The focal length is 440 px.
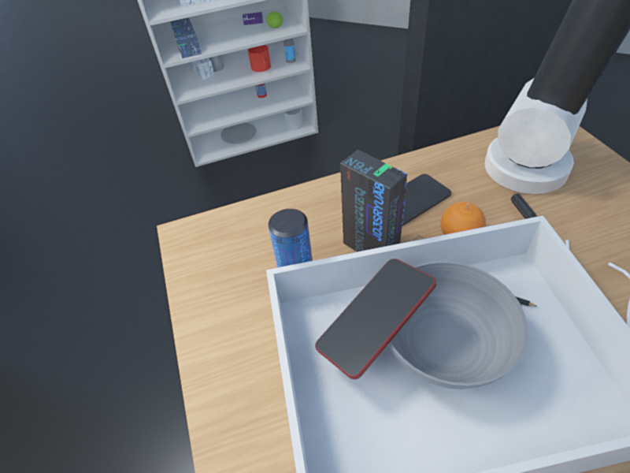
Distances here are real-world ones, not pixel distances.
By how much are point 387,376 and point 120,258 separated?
53.97 inches

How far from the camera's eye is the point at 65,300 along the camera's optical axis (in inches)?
60.86

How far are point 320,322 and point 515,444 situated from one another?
0.276m

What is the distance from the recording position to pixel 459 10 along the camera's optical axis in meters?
1.458

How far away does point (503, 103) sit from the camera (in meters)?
1.821

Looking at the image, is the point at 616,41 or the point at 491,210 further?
the point at 491,210

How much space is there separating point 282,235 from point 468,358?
0.287 metres

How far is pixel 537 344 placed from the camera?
580 millimetres

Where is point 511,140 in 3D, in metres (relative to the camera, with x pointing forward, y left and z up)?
(0.726, -0.322, 0.157)

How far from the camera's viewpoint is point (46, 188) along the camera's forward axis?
6.461 feet

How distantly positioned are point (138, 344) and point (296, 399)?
3.339 ft

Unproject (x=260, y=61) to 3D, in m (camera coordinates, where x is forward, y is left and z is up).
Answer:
(1.838, 0.227, 0.727)

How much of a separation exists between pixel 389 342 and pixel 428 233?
264 mm

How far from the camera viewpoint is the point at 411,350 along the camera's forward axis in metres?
0.580

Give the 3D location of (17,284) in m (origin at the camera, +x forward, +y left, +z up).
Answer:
(1.612, 1.081, -0.173)

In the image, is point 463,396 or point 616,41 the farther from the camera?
point 616,41

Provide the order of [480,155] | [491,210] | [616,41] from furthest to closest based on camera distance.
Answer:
[480,155] > [491,210] > [616,41]

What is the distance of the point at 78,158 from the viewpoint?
2.103m

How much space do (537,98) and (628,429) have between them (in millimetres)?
467

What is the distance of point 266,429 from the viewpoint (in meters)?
0.536

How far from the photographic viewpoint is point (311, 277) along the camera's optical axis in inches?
24.44

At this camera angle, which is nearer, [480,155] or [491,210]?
[491,210]

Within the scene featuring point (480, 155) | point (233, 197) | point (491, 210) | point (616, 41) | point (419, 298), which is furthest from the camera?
point (233, 197)
